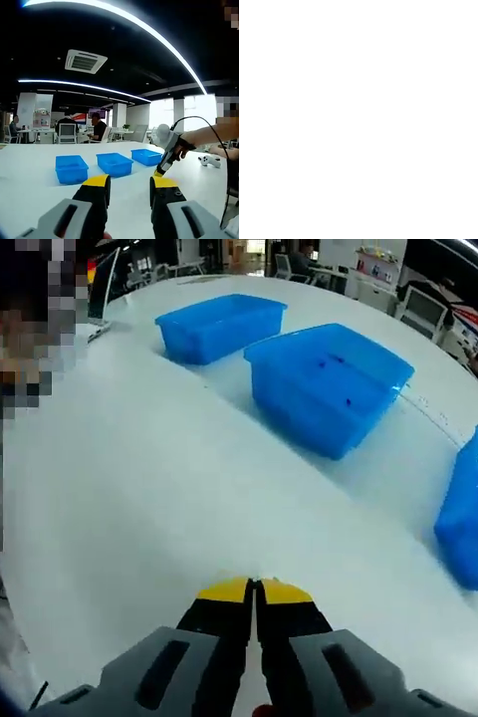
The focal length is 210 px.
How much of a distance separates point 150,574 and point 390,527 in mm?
193

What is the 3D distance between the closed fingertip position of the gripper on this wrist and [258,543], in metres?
0.02

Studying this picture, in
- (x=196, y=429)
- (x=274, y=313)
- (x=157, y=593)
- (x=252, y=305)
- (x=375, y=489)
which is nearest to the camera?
(x=157, y=593)

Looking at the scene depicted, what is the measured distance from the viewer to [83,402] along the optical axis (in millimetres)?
240

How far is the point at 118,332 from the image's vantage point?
1.227 feet

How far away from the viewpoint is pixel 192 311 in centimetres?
26.1

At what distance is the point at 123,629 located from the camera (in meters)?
0.11

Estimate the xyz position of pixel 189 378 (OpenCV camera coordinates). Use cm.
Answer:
(-6.2, -12.1, 23.3)

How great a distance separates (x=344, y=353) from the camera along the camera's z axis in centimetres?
21.9

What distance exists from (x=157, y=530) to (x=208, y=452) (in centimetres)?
7.7

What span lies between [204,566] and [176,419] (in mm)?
142

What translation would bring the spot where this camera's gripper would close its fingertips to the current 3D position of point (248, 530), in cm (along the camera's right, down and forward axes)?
(-1.4, -1.9, 2.1)

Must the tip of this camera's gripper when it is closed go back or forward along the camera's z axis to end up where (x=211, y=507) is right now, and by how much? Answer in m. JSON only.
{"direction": "forward", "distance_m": 0.031}

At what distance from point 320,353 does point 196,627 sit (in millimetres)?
287

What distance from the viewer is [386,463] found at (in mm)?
166

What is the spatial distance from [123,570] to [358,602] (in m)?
0.18

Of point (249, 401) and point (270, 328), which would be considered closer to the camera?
point (249, 401)

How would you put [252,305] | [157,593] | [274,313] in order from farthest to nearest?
[252,305] → [274,313] → [157,593]

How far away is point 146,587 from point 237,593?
0.08 m

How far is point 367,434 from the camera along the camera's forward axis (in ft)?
0.60

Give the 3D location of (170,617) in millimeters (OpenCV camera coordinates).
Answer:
(-50, 98, 119)

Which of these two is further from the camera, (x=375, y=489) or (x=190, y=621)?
(x=375, y=489)

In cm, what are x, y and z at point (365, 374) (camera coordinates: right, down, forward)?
(16.2, -13.7, 21.3)

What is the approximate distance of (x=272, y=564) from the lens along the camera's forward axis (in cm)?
13.5

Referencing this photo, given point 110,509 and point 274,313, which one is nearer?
point 110,509

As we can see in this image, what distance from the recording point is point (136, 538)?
148 millimetres

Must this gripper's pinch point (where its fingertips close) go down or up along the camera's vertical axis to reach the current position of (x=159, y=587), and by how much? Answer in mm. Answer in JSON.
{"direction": "down", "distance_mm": 23}
